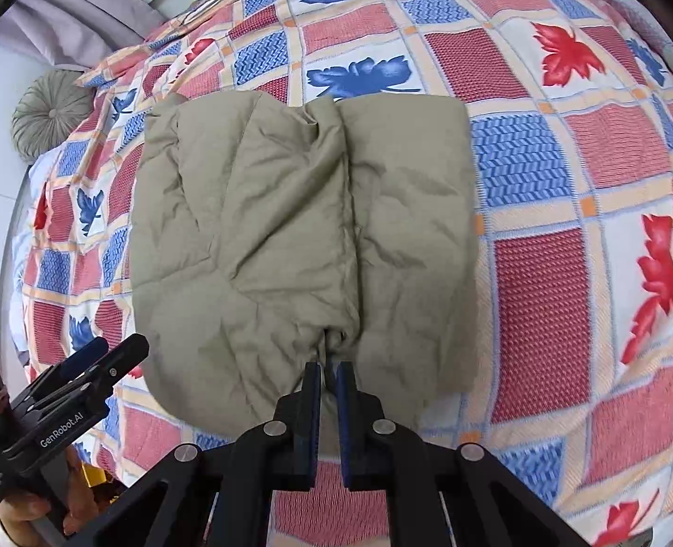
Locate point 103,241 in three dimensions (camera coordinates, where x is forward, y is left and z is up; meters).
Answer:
(0.416, 0.436, 0.074)

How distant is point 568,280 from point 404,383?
0.567 ft

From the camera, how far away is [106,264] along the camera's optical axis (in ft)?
1.305

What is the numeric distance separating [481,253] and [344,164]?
0.131 m

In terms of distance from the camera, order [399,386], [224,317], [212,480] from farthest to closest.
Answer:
1. [224,317]
2. [399,386]
3. [212,480]

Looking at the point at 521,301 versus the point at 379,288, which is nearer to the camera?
the point at 379,288

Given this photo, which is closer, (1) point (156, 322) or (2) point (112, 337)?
(1) point (156, 322)

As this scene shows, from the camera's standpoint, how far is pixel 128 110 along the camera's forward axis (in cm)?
46.4

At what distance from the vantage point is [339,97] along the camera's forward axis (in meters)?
0.301

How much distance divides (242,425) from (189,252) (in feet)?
0.403

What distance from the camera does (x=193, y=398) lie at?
169 mm

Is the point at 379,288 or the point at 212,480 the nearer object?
the point at 212,480

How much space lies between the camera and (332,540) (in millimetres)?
177

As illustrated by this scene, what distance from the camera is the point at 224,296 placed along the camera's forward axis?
0.553 feet

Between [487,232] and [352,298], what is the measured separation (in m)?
0.141

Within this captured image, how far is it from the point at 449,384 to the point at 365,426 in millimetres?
146

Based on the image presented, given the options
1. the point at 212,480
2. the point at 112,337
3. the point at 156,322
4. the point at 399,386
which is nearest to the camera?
the point at 212,480

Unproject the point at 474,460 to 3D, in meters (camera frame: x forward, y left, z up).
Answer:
(0.058, -0.037, -0.048)

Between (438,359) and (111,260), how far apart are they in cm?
51.2

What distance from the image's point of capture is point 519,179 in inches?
8.45

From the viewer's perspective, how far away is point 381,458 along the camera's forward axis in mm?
66

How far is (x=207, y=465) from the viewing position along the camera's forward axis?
0.199ft

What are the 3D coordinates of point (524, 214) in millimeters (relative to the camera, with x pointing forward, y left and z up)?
(210, -162, 54)
